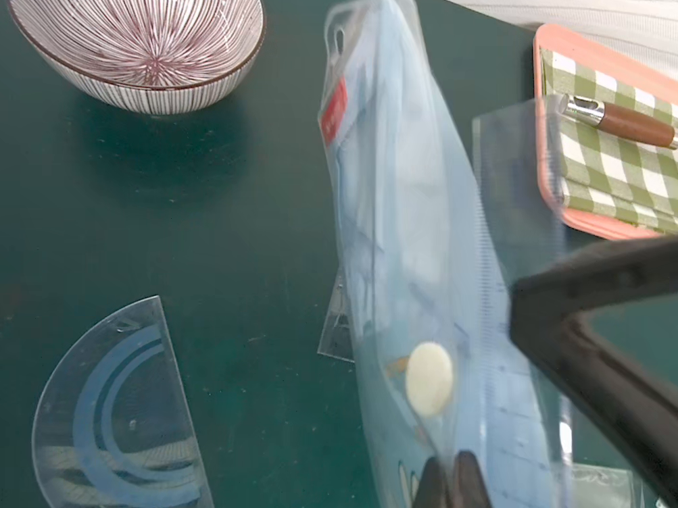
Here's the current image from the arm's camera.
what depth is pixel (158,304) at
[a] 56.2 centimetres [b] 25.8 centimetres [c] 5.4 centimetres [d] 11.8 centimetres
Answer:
b
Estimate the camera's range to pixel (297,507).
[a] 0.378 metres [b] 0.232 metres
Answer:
b
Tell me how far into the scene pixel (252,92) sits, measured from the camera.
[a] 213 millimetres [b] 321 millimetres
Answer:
b
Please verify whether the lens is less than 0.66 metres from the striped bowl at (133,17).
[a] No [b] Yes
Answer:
b
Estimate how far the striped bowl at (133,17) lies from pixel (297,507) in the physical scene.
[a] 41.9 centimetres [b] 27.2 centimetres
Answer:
b
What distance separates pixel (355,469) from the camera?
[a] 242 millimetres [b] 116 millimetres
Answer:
a
